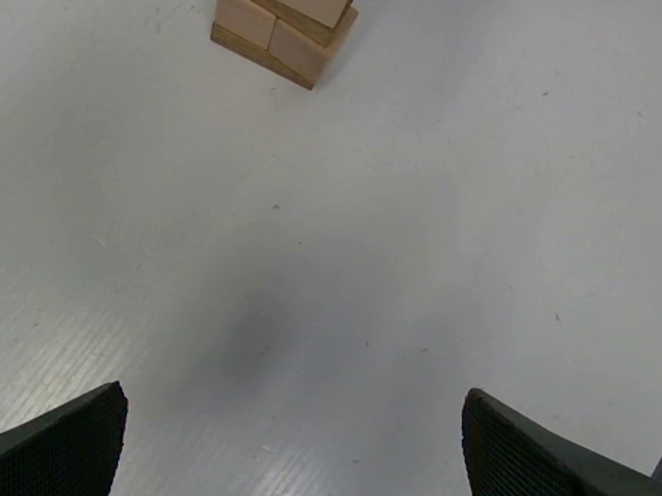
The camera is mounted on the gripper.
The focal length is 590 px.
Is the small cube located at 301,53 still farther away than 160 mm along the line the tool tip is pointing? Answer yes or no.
yes
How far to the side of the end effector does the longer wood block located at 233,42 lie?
0.038 m left
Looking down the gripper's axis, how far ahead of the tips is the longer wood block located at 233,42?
0.225 m
